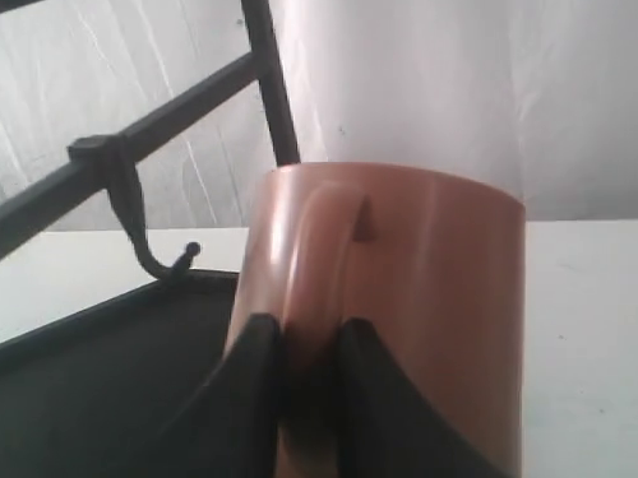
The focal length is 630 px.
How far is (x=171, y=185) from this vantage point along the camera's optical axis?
954 mm

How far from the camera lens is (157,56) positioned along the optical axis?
86.4 cm

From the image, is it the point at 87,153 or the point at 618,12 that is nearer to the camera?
the point at 87,153

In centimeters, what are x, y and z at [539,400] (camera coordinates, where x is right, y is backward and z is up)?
(17.3, -51.2, -12.7)

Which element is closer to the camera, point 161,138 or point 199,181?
point 161,138

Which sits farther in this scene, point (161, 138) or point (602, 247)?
point (602, 247)

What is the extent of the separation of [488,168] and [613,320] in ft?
0.978

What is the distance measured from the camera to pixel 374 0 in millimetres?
745

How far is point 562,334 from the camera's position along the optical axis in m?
0.569

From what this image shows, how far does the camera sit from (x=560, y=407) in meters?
0.502

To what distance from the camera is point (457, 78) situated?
76.5 centimetres

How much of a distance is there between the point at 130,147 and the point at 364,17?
60.8cm

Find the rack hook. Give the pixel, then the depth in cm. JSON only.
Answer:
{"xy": [129, 200], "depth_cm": 21.8}

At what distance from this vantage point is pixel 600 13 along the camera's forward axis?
26.70 inches

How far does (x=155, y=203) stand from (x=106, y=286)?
0.665ft

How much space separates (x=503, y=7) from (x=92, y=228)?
70.9cm

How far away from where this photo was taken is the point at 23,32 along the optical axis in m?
0.922

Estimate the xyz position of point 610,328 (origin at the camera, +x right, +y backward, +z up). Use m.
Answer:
(0.254, -0.564, -0.077)
